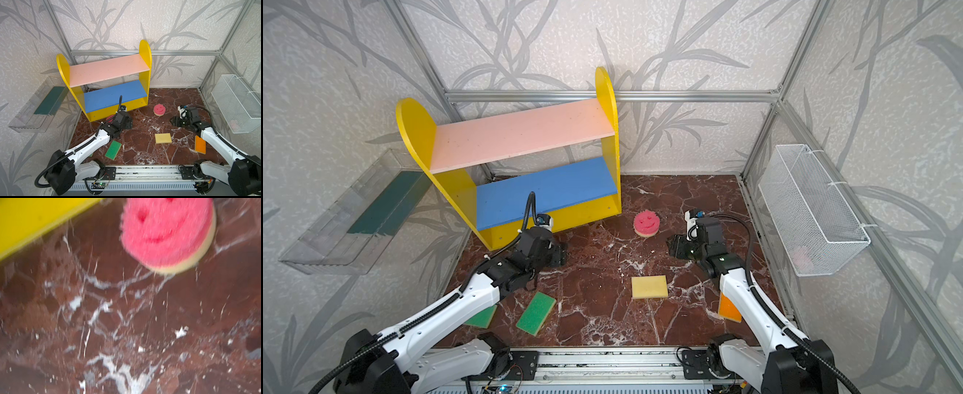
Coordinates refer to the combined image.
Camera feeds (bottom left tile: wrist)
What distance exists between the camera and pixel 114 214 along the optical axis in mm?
310

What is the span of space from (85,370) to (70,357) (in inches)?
1.22

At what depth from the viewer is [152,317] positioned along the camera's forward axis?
24.4 cm

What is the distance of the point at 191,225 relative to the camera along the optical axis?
0.20 metres

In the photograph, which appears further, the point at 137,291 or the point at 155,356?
the point at 137,291

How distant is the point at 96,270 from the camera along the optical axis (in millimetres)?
307

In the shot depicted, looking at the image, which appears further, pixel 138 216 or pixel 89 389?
pixel 89 389

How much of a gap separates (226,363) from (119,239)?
196 mm

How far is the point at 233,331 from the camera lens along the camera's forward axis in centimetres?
19.0

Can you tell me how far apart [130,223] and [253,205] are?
0.13 meters

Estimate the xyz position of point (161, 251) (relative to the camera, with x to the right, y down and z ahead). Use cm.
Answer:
(3.1, -4.0, 21.0)

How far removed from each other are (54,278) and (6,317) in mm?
108

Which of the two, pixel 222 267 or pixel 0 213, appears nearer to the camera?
pixel 222 267

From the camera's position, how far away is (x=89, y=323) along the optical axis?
29.3 cm

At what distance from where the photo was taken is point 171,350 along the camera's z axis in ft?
0.73

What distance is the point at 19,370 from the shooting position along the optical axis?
346 millimetres

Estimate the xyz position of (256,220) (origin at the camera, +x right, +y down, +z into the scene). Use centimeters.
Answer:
(12.7, -7.2, 19.8)

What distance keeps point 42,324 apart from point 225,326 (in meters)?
0.26

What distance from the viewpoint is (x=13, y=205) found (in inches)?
16.86

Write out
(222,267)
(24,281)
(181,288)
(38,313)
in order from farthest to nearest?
(24,281) > (38,313) > (181,288) > (222,267)

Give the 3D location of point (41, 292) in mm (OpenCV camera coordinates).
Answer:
(-126, -3, 359)

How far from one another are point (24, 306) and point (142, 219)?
23.7cm

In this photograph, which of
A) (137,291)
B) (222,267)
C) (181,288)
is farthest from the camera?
(137,291)
